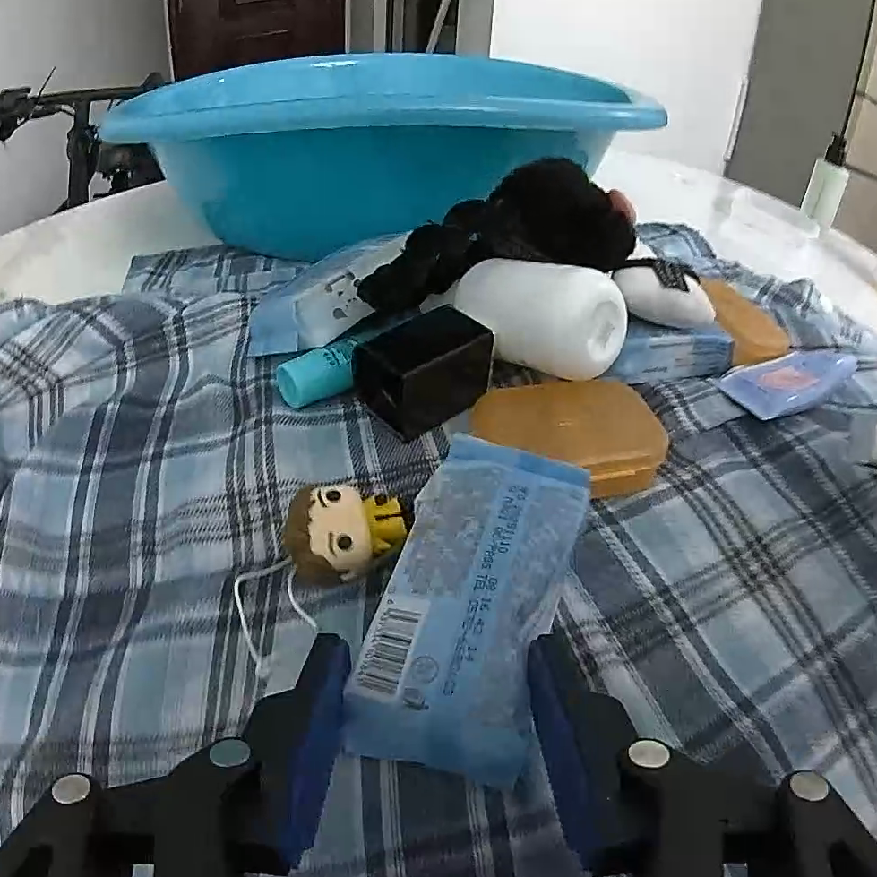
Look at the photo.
For the white bottle at (555, 320) and the blue tissue pack at (436, 692), whose distance to the camera is larger?
The more distant is the white bottle.
Based on this photo, what's the distance between the black plush toy at (545, 210) and the white bottle at (555, 320)?
About 2 inches.
Please tell me the depth of the black plush toy as seen from the camera.
Close to 7 inches.
